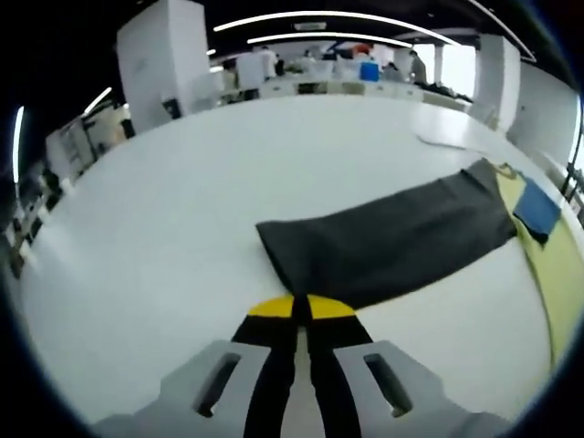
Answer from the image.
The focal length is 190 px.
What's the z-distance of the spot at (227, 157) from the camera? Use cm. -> 30.9 cm
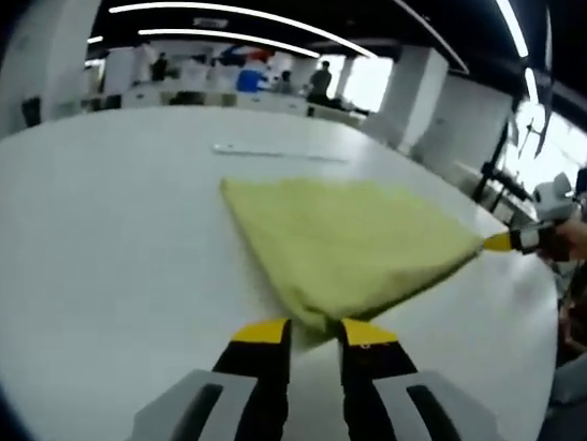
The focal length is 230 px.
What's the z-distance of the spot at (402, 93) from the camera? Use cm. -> 357.0 cm
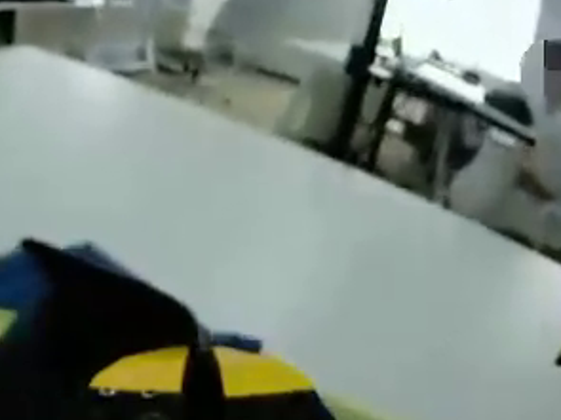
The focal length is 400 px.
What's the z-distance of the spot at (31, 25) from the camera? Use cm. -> 258.4 cm
